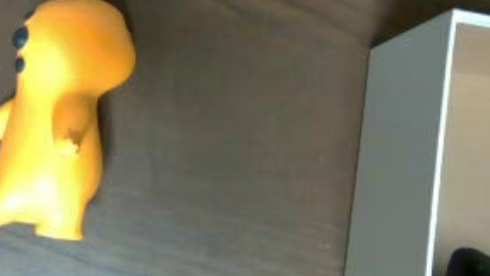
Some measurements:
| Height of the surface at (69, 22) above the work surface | 6 cm |
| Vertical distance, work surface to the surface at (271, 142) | 0 cm |
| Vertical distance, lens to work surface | 36 cm |
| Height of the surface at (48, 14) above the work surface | 6 cm |
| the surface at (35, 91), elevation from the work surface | 6 cm |
